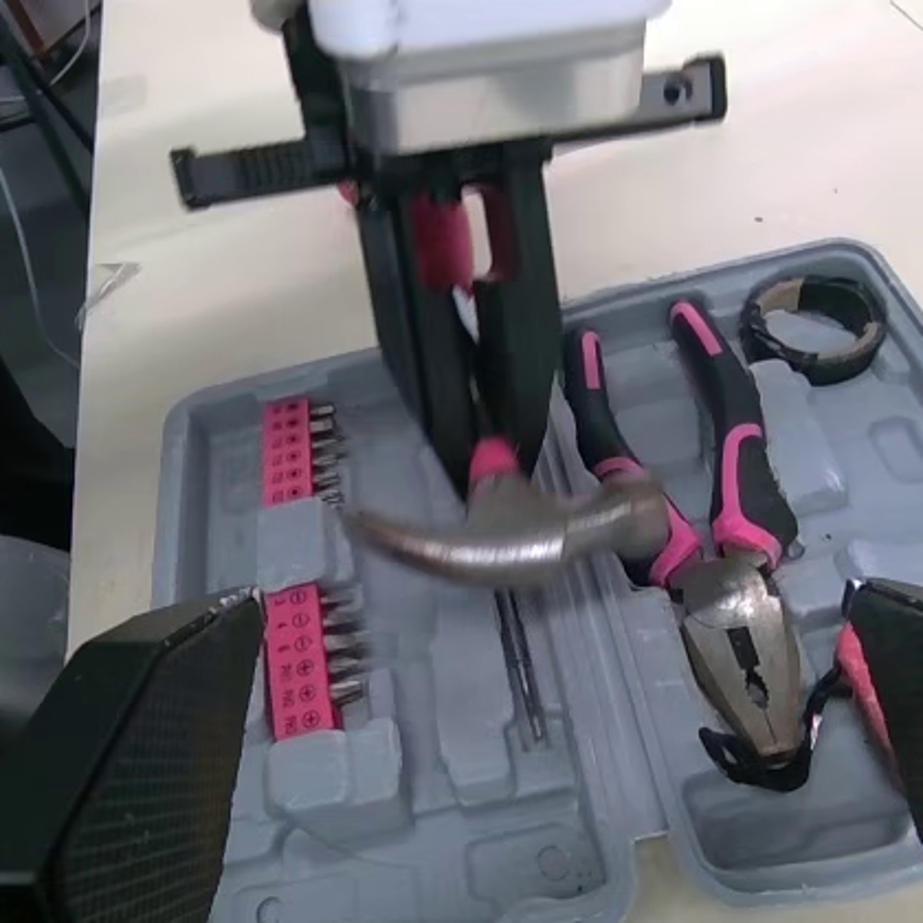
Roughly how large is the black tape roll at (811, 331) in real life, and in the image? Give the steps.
Actual size ≈ 4.4 cm
Edges: (741, 331), (886, 331)
Size in the image = 886 − 741 = 145 px
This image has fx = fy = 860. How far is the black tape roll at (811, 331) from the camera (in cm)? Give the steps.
Depth = focal length × actual size / size in the image = 860 × 4.4 / 145 = 26.1 cm
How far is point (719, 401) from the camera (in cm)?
26.0
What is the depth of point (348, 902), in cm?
20.4
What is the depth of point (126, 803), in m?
0.064
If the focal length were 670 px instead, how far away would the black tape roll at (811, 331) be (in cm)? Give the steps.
Depth = focal length × actual size / size in the image = 670 × 4.4 / 145 = 20.3 cm
